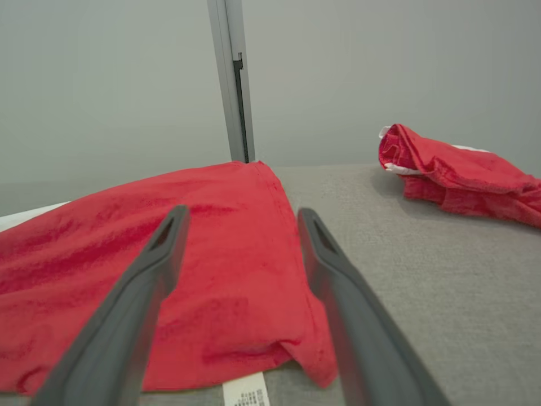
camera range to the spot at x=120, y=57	57.9 cm
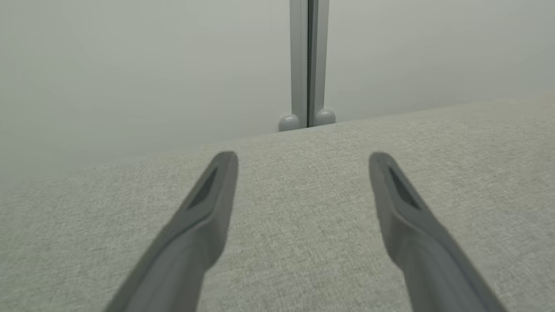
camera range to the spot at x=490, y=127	29.8 cm
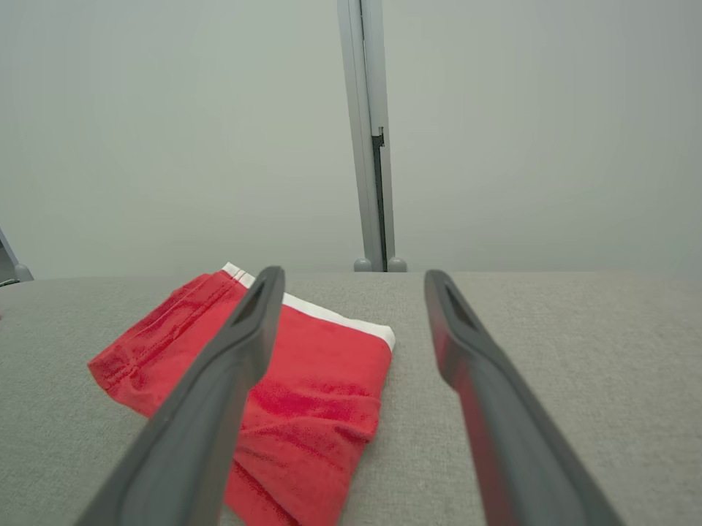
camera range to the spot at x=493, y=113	56.4 cm
